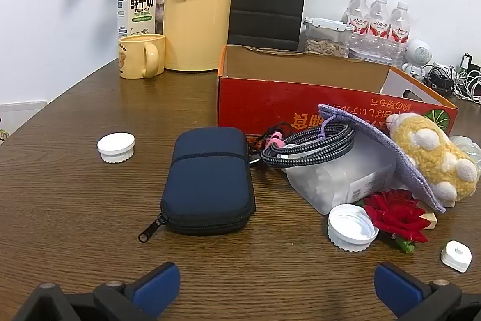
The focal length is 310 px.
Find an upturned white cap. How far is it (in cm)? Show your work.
Location: (353, 227)
Opposite edges: (334, 207), (364, 249)
Span in pixels = √((364 − 334)² + (249 − 207)²) = 52 px
Physical span ≈ 4.1 cm
Depth = focal length × physical span / span in pixels = 310 × 4.1 / 52 = 24.4 cm
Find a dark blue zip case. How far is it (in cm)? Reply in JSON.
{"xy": [208, 185], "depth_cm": 23.1}
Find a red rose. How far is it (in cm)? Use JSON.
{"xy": [396, 216], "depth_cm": 22.6}
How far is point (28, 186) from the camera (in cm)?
23.5
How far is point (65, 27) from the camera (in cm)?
66.4
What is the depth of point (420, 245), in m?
0.241
